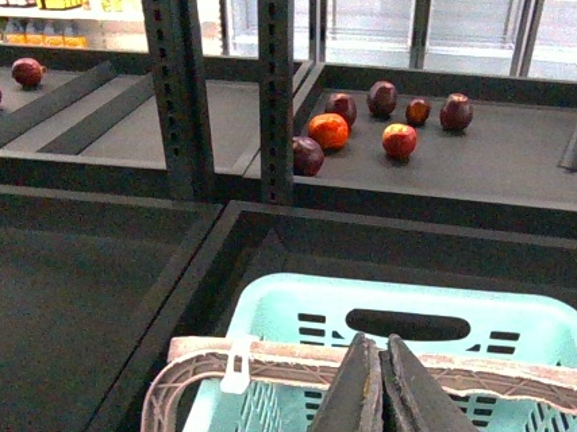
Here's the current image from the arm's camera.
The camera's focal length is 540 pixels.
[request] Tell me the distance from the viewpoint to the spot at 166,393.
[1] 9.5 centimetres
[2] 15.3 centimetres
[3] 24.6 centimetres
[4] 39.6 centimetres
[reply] [3] 24.6 centimetres
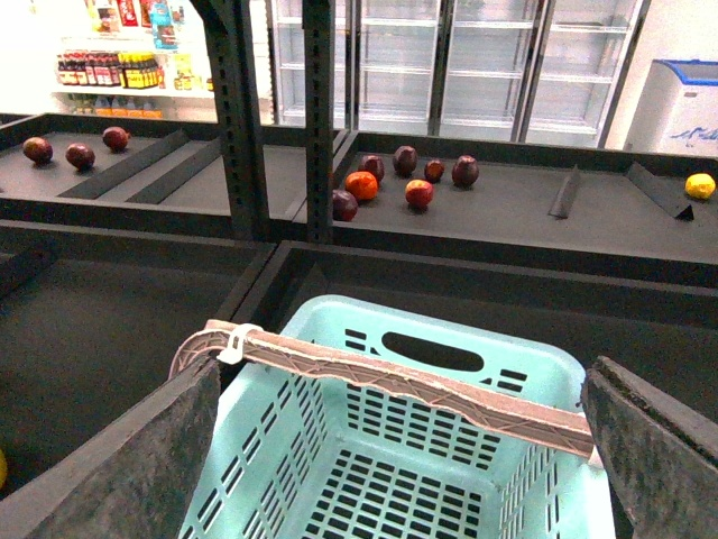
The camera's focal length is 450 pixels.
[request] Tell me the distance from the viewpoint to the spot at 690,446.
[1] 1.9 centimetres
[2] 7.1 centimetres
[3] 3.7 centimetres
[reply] [2] 7.1 centimetres
